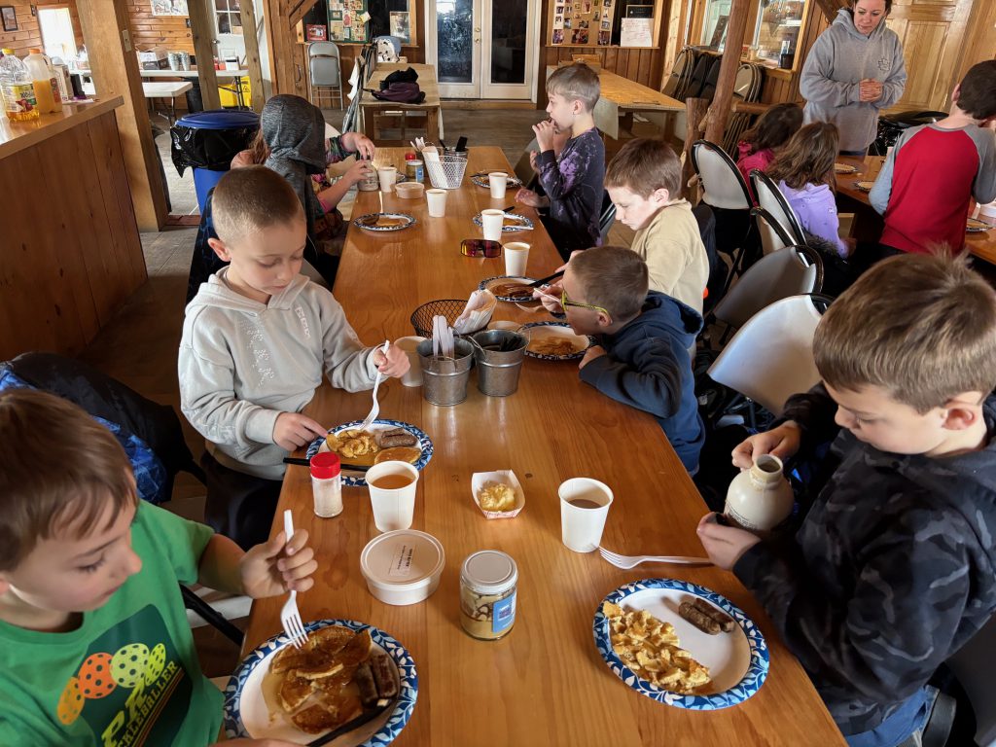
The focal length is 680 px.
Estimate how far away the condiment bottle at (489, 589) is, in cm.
98.1
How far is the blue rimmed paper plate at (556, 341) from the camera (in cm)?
194.5
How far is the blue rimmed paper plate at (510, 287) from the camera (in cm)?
233.5
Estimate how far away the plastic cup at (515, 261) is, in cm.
240.8
